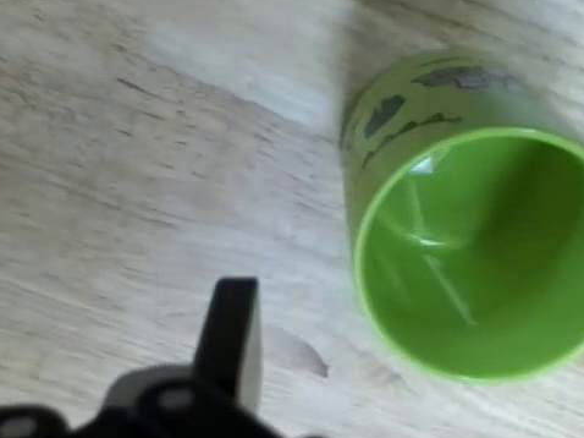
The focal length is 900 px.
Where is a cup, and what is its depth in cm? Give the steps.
Position in the image: (503, 266)
Edges: (400, 62), (553, 366)
Apparent size = sqrt((553 - 400)^2 + (366 - 62)^2) = 340 px
Physical size: about 11.6 cm
Distance from the camera = focal length * physical size / apparent size = 900 * 11.6 / 340 = 30.7 cm
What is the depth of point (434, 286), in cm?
32.9
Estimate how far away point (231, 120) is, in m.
0.343
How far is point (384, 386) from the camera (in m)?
0.394
